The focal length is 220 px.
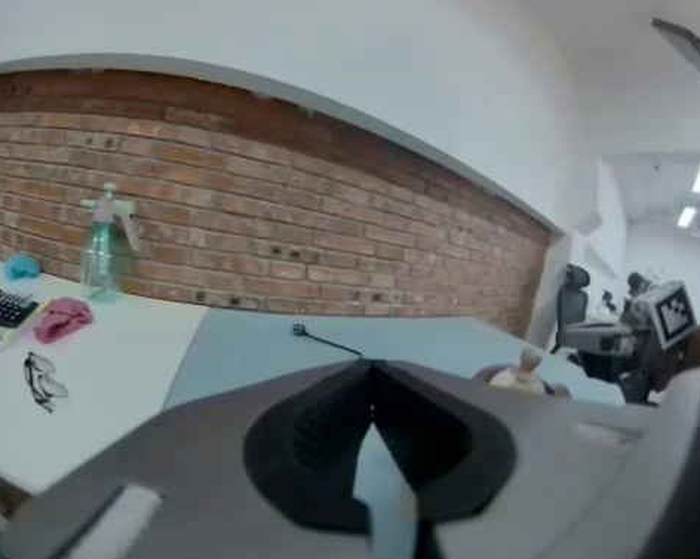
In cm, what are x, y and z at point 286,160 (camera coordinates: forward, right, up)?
(60.6, -19.4, 35.2)

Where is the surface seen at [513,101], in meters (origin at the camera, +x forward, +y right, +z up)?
(0.720, 0.787, 0.850)

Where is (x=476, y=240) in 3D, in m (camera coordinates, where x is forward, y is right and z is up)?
(1.001, 0.630, 0.185)

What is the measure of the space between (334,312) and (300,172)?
0.480 meters

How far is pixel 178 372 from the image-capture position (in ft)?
1.137

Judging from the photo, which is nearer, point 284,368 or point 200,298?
point 284,368

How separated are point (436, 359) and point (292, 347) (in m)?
0.402

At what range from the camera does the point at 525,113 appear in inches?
30.30

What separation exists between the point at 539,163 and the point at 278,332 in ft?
4.857

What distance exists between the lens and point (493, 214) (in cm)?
101.0

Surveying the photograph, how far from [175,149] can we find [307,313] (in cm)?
64.7

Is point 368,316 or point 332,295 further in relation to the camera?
point 368,316

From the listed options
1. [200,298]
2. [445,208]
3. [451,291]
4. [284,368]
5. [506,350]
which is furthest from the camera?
[451,291]

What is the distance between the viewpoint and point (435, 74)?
0.559 meters

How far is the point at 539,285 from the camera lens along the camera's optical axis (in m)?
1.440

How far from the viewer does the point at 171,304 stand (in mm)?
566

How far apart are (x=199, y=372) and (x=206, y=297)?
0.317 metres

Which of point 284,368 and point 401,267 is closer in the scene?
point 284,368

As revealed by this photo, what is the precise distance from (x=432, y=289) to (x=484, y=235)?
0.426m

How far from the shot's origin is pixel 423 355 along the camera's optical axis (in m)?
0.632

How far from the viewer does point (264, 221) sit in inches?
24.88

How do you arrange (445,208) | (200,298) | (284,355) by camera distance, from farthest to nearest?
1. (445,208)
2. (200,298)
3. (284,355)

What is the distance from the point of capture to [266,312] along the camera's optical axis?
0.702m
